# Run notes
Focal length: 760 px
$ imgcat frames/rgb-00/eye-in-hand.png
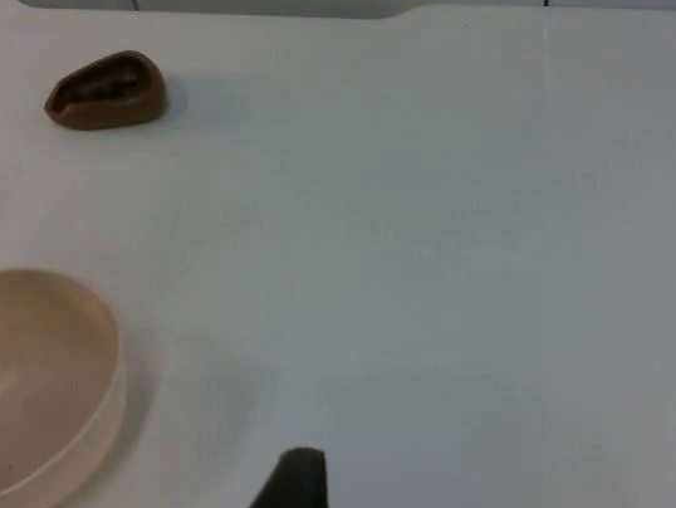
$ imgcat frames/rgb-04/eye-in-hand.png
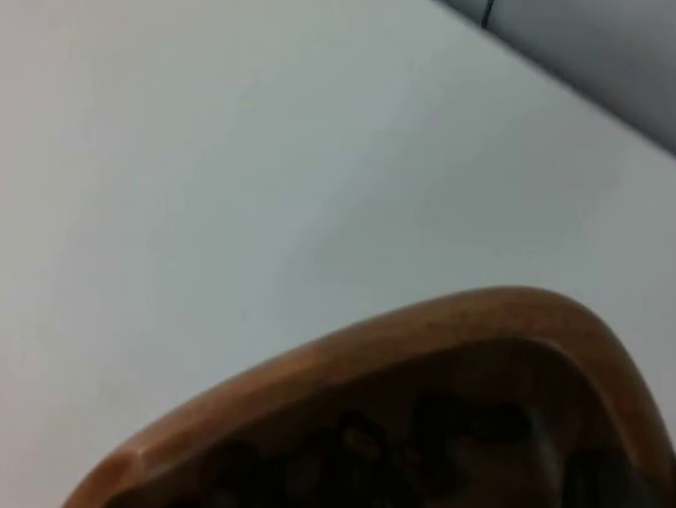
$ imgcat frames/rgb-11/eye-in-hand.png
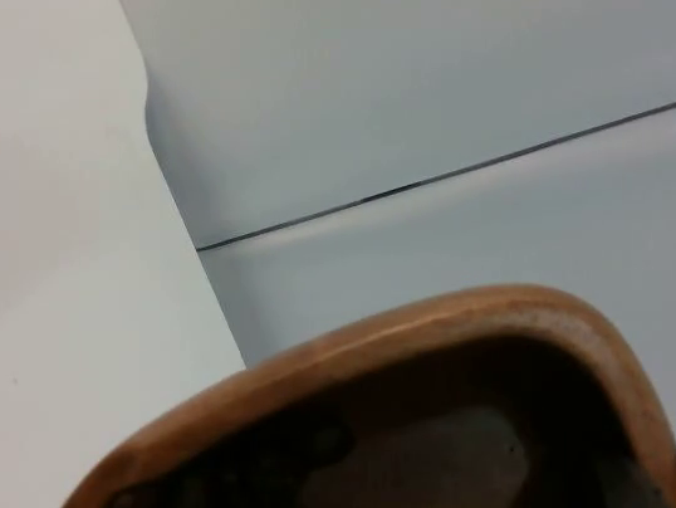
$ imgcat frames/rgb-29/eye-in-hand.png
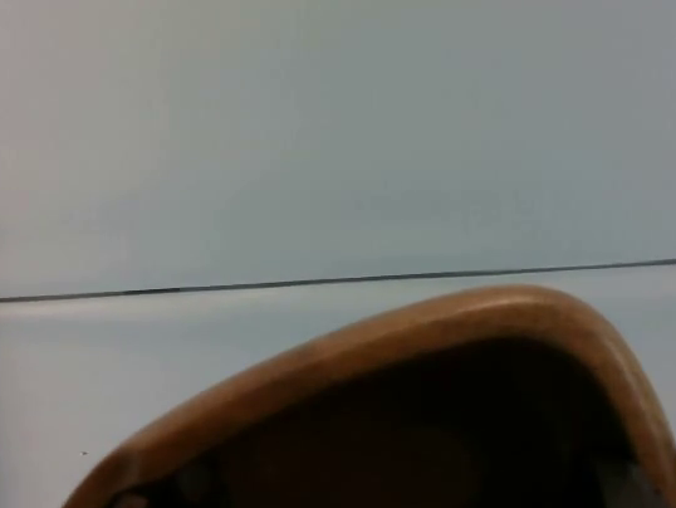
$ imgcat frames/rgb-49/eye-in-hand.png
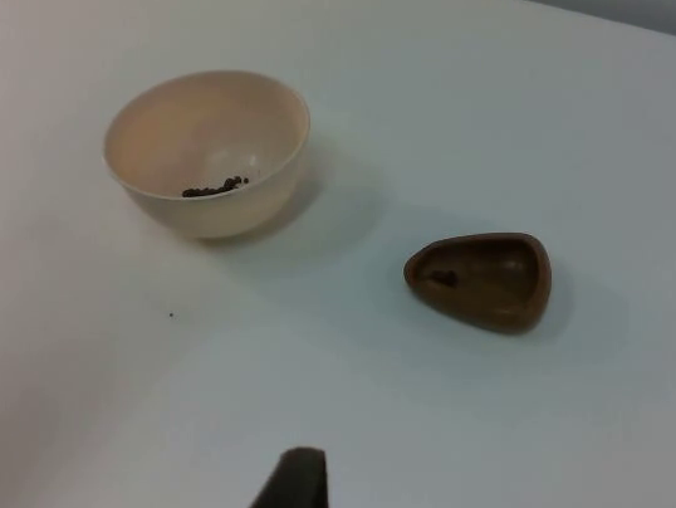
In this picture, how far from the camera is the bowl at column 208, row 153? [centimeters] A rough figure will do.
About 62 cm.
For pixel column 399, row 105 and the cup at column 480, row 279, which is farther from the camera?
That's pixel column 399, row 105.
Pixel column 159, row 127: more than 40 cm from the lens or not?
yep
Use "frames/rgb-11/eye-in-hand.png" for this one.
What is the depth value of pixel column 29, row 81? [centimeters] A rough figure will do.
Pixel column 29, row 81 sits about 47 cm away.
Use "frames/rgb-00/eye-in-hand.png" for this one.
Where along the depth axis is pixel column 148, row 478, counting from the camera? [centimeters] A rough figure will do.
Maybe 42 cm.
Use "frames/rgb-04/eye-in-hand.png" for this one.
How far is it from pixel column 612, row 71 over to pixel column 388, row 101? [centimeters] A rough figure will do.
Straight line: 11 cm.
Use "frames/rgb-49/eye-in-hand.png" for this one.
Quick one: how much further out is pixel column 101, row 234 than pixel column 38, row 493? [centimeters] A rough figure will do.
Pixel column 101, row 234 is 15 cm farther back.
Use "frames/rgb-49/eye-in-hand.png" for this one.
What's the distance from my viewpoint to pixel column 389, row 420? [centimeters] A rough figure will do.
Its depth is about 45 cm.
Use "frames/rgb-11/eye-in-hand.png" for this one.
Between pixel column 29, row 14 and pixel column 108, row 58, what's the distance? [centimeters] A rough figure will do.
Roughly 6 cm.
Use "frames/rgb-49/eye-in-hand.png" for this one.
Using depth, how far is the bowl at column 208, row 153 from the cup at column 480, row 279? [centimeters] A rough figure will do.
Around 25 cm.
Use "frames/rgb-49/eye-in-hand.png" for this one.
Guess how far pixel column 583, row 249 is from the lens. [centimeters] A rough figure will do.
Roughly 53 cm from the viewpoint.
